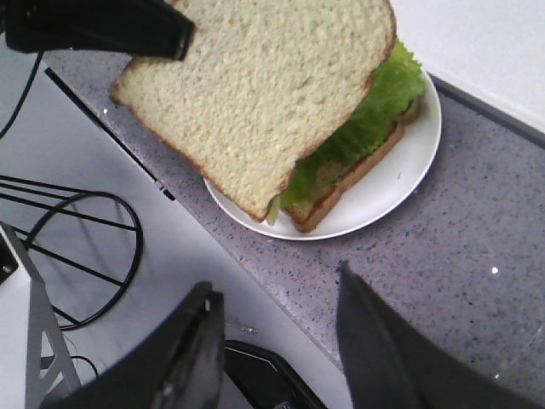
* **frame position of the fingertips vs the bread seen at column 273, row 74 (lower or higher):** Lower.
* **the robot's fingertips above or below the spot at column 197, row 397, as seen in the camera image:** Above.
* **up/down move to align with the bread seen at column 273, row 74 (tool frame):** Up by 53 mm.
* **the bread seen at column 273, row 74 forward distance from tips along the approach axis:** 126 mm.
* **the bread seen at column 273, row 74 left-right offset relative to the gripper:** Left by 2 mm.
